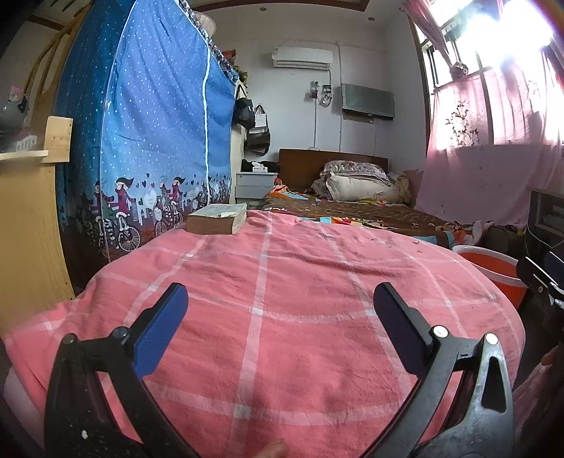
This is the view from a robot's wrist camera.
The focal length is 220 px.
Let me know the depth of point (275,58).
2200 mm
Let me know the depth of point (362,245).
333 mm
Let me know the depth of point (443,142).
1361 mm
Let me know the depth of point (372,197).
2036 mm
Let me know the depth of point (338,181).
2054 mm
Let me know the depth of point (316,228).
418 mm
